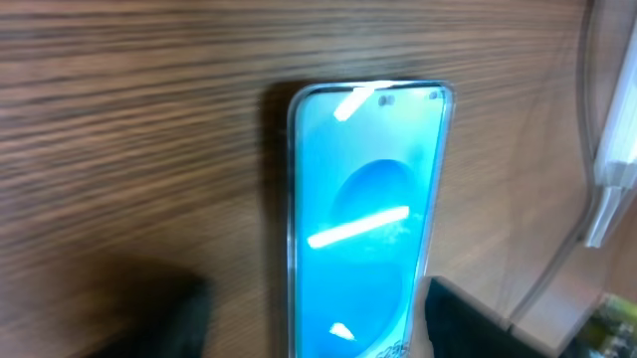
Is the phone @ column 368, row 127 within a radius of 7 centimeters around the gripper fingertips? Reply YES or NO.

YES

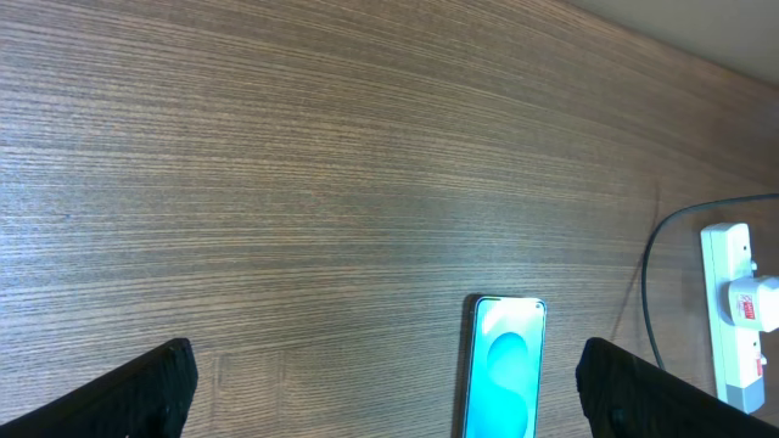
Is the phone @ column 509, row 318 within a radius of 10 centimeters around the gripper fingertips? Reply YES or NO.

NO

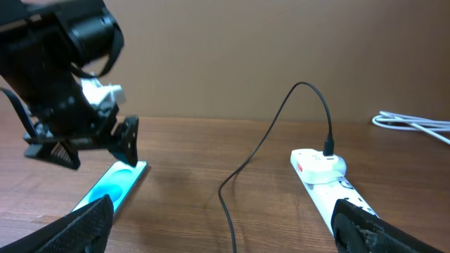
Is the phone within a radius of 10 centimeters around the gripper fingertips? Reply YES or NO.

NO

